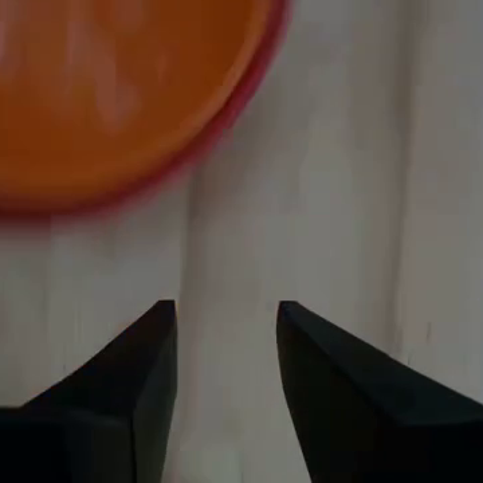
The orange bowl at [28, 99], left or right of the fingertips, and how much? Tell me briefly.
9.3 centimeters left, approximately.

How far in the gripper's pointing direction does the orange bowl lie beyond the fingertips? Tell me briefly.
15.0 centimeters.

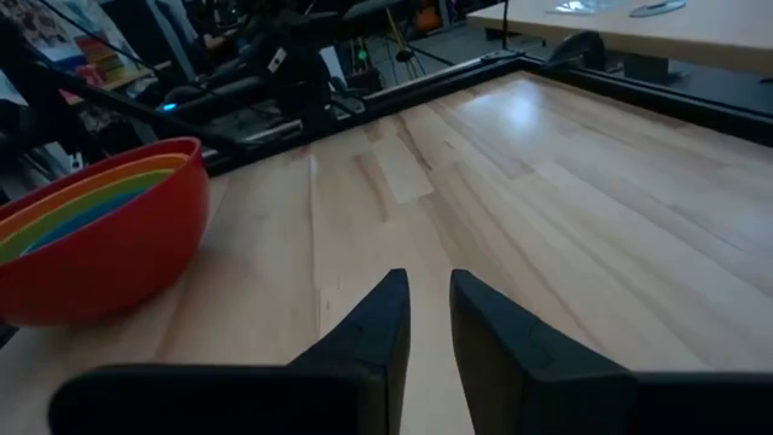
The red bowl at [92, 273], left or right of the fingertips, and how much? Tell me briefly.
25.0 centimeters left, approximately.

How far in the gripper's pointing direction does the red bowl lie beyond the fingertips? Tell me briefly.
18.3 centimeters.

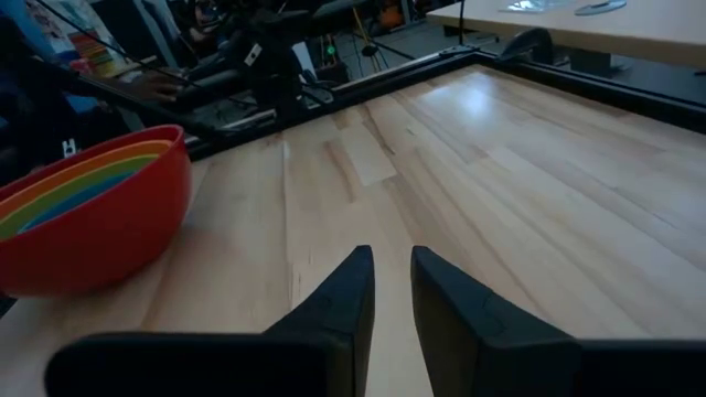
The red bowl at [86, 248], left or right of the fingertips, and how much? Tell me briefly.
24.9 centimeters left, approximately.

How far in the gripper's pointing direction does the red bowl lie beyond the fingertips? Tell me briefly.
18.4 centimeters.

